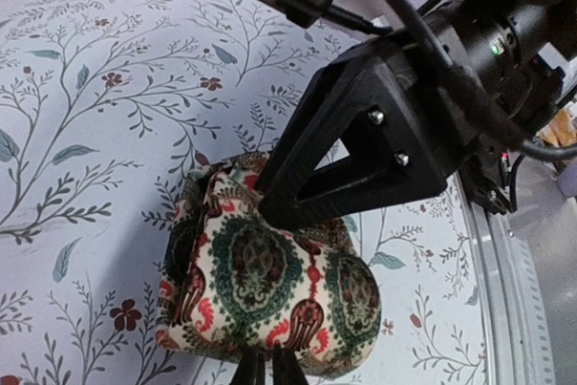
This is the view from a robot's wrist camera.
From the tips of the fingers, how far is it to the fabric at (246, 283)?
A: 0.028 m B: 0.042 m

A

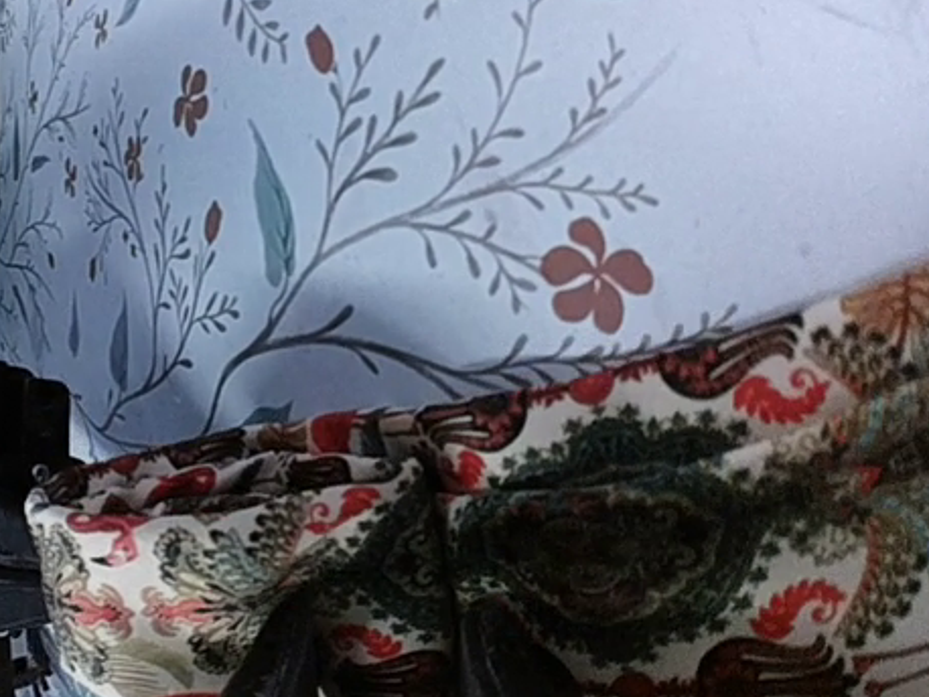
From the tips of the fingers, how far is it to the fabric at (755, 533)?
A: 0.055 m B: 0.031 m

A

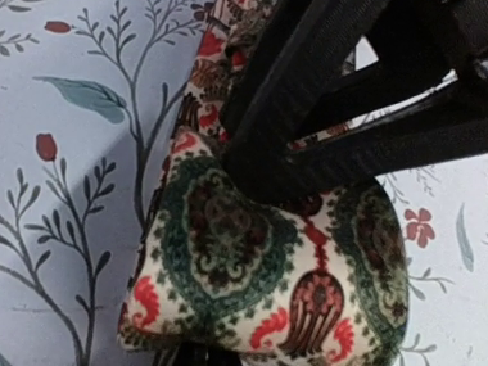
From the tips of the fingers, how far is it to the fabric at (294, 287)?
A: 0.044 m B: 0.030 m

B

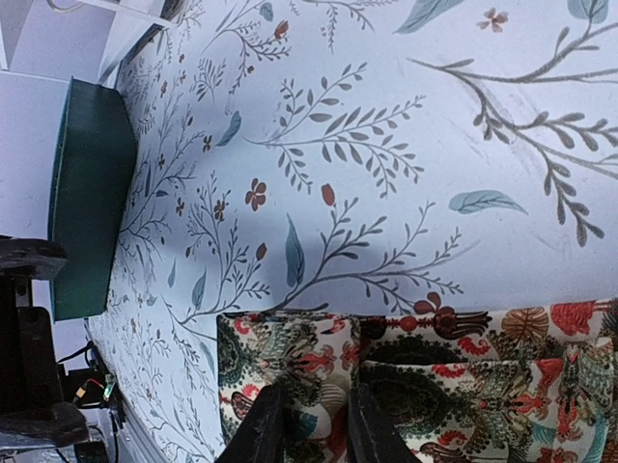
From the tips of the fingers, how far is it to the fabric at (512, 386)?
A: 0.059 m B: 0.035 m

A

